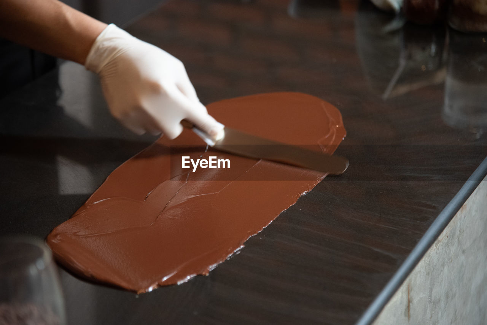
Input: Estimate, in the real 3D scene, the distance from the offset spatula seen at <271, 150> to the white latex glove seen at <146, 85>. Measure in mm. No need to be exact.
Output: 189 millimetres
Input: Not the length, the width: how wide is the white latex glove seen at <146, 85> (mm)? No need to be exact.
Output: 112 millimetres
